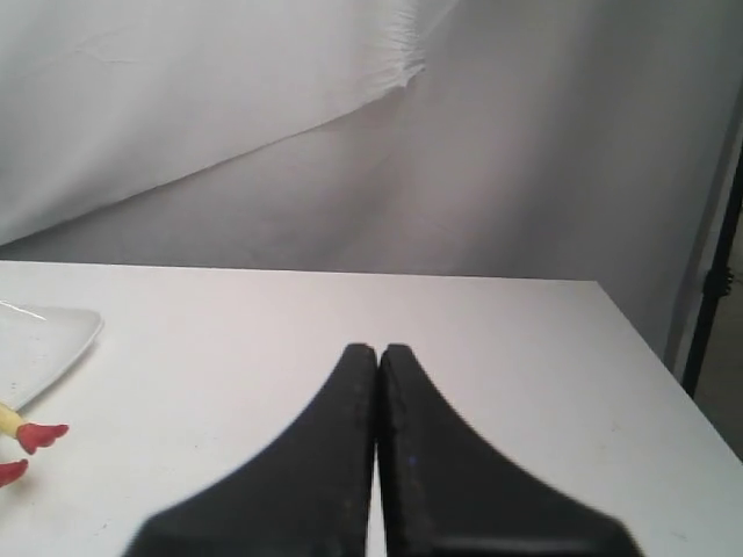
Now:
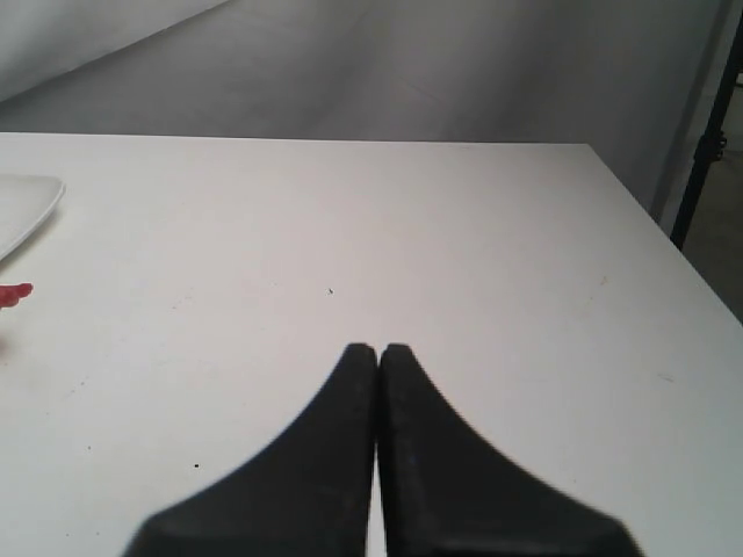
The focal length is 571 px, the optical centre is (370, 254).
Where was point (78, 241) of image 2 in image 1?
[111, 375]
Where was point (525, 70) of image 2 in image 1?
[535, 206]
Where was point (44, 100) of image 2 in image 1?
[90, 227]
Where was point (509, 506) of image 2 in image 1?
on the gripper
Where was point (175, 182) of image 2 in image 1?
[205, 315]
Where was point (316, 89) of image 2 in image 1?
[339, 220]
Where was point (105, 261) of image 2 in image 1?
[134, 396]
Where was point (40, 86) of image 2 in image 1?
[87, 215]
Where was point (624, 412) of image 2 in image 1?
out of view
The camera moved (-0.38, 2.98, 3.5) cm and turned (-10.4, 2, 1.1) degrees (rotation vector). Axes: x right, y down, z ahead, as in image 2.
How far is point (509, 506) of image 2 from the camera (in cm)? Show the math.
Match in image 1: it moves with the camera, so can't triangulate
Depth by eye ≈ 6.0 cm
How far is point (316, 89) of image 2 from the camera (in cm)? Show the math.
Match in image 1: (339, 220)
Lens distortion: small
Corrected for the turn = (339, 220) rotated by (10.4, -2, -1.1) degrees = (316, 114)
Disparity in y = 114 - 89 = 25 px
Pixels from centre = 114 - 254 = -140 px
Depth = (focal length · move down - pixels from centre · move ahead) / disparity = (571 · 2.98 - (-140) · 3.5) / 25 = (1701.58 - (-490)) / 25 = 2191.58 / 25 = 87.7 cm
